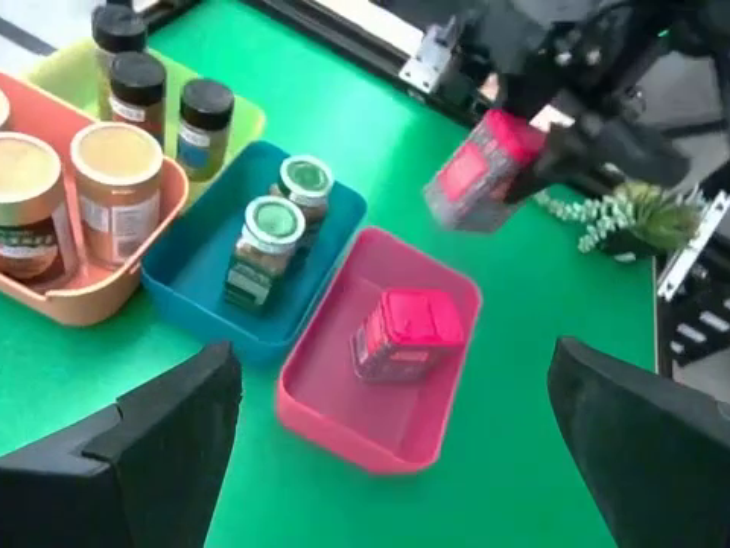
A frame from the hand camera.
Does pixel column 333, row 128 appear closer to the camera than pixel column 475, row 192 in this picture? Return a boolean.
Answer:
False
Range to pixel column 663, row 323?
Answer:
Around 63.3cm.
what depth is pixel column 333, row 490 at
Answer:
Around 37.7cm.
